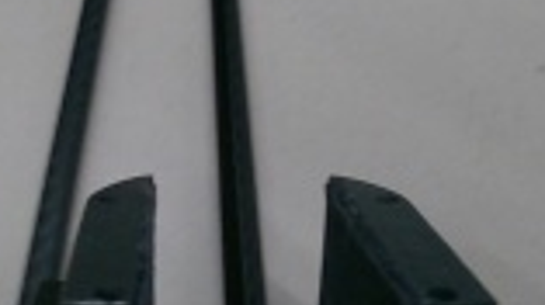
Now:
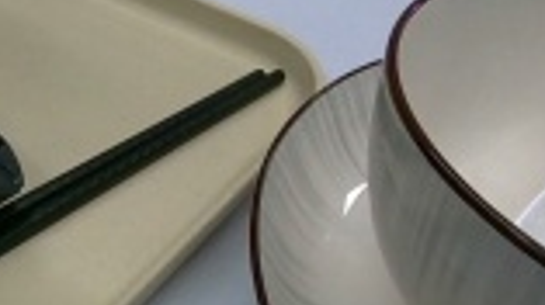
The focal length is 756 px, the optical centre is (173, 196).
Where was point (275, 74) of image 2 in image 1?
out of view
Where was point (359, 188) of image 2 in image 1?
out of view
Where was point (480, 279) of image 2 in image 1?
out of view
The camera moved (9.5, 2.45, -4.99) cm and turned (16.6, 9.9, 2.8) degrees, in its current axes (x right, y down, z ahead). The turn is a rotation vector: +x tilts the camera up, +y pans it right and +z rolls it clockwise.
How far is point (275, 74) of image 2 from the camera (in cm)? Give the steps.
In image 1: out of view, so can't triangulate
Depth by eye ≈ 24.1 cm
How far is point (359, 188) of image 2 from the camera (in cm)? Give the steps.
In image 1: out of view, so can't triangulate
Depth by eye ≈ 18.6 cm
